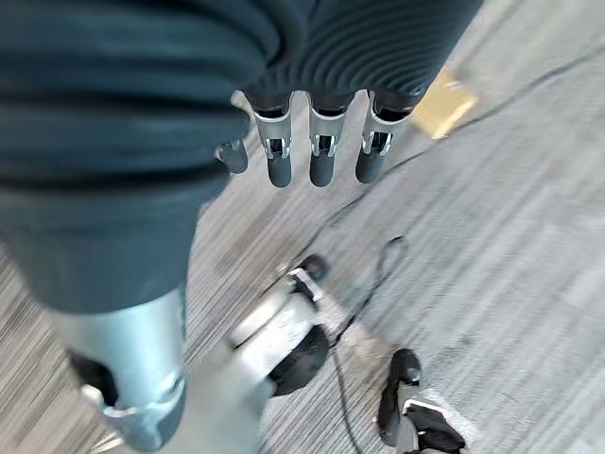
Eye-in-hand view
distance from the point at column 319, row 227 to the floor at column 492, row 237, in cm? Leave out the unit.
36.5

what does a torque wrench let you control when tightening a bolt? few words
how tightly it's turned (the applied torque)

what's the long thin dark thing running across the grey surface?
a cable

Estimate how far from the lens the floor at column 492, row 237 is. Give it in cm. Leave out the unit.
60.6

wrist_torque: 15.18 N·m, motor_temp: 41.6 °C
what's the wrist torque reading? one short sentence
The wrist torque is 15.18 N·m.

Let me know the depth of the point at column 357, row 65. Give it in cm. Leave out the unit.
7.8

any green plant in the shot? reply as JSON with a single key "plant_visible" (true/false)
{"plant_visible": false}

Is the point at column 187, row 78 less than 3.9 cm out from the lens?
Nope.

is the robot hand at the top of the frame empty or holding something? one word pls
Empty

